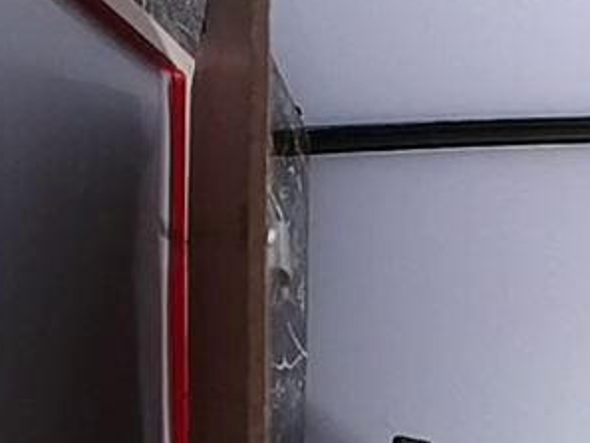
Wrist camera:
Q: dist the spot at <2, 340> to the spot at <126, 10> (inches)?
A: 7.2
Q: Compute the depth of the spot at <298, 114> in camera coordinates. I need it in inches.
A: 35.0
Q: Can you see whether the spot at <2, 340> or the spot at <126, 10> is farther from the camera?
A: spot at <126, 10>
